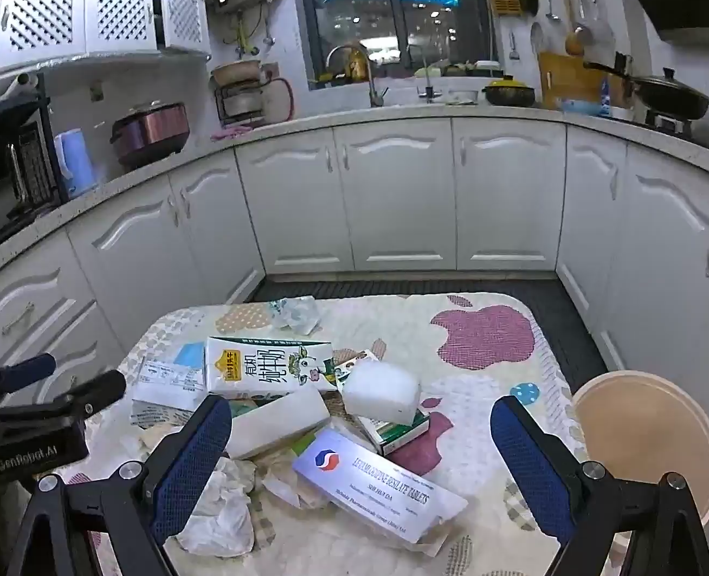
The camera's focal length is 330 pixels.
Input: I need to know which of point (320, 191) and point (519, 429) is farther from the camera. Answer in a sentence.
Output: The more distant is point (320, 191).
Input: I need to know which of point (70, 266) and point (625, 457) is farther from the camera. Answer in a sentence.
Output: The more distant is point (70, 266).
Input: I need to know which of point (450, 521) and point (302, 249) is farther from the camera. Answer in a sentence.
Output: The more distant is point (302, 249).
Input: Estimate the distance between the camera and point (534, 438). Tell me briefly.
Output: Approximately 0.079 m.
